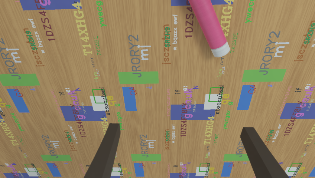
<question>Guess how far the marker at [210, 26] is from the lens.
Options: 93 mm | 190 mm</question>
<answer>190 mm</answer>
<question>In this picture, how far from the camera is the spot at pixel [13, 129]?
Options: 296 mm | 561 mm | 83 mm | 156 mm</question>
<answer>296 mm</answer>
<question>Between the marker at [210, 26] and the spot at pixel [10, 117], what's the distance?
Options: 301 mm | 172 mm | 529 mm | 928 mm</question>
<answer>301 mm</answer>
